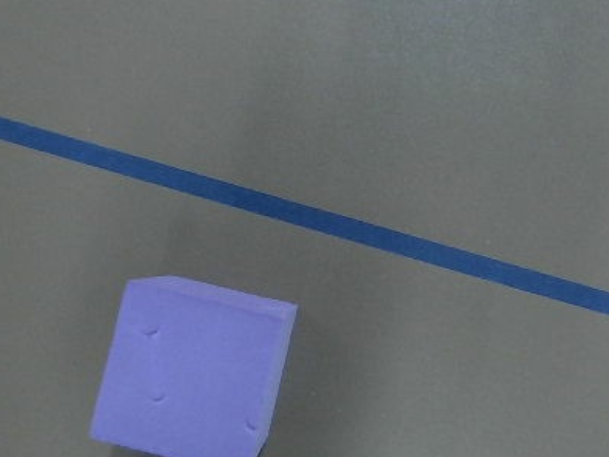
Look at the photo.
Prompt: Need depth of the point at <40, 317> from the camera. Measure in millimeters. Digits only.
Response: 333

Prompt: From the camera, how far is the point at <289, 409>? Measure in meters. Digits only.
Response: 0.324

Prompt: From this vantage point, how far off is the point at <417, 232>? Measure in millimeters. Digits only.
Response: 322

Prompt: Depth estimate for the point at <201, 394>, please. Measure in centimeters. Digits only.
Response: 26.5

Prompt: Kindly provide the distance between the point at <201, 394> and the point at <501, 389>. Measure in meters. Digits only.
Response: 0.138

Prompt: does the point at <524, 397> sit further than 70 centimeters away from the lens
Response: No

